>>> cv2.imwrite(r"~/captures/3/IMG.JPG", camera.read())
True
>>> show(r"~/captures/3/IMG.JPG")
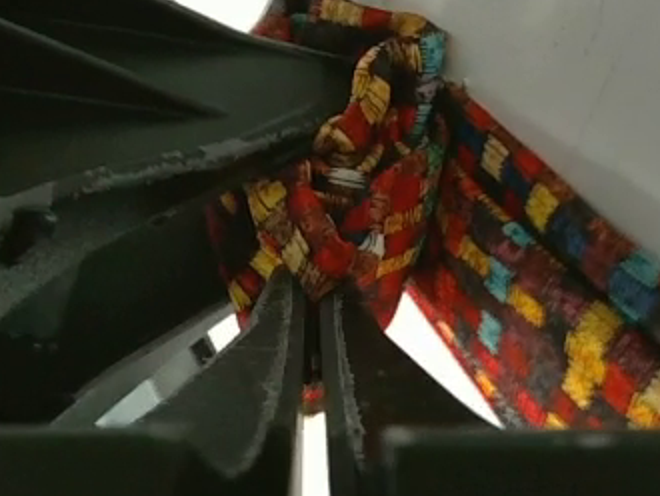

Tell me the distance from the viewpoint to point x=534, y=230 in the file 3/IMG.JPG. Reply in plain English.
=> Its depth is about 14.0 cm.
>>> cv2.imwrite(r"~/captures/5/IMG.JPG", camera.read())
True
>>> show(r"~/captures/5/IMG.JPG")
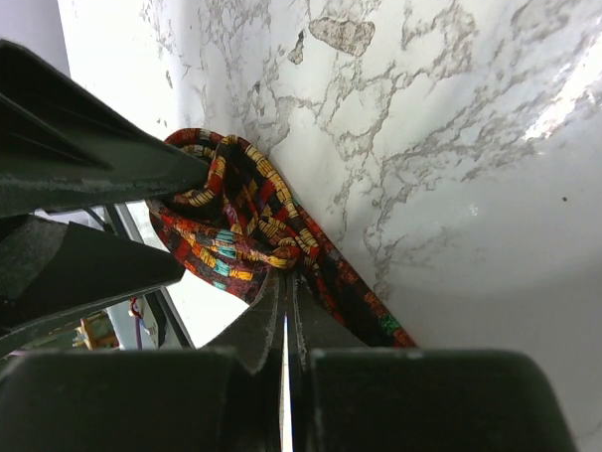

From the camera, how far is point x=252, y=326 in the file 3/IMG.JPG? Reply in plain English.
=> Point x=252, y=326 in the file 3/IMG.JPG sits about 11.1 cm away.
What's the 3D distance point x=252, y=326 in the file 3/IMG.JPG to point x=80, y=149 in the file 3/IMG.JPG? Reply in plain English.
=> The distance is about 4.4 cm.
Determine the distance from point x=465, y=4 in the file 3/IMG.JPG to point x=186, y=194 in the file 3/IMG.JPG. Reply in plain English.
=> It comes to 6.1 cm.
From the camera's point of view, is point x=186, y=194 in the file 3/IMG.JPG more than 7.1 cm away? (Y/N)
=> Y
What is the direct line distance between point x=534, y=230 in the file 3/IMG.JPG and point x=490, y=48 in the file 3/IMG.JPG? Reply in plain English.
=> 3.4 cm or so.
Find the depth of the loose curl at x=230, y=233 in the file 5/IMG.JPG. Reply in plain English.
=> 14.1 cm.
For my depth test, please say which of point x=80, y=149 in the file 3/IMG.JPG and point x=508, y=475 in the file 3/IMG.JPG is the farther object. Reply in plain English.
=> Point x=80, y=149 in the file 3/IMG.JPG is further away.
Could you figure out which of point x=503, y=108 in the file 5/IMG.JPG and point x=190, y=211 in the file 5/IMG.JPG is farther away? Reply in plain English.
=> It would be point x=190, y=211 in the file 5/IMG.JPG.
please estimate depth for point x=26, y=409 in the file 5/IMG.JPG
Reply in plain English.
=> I'd say 3.1 cm.
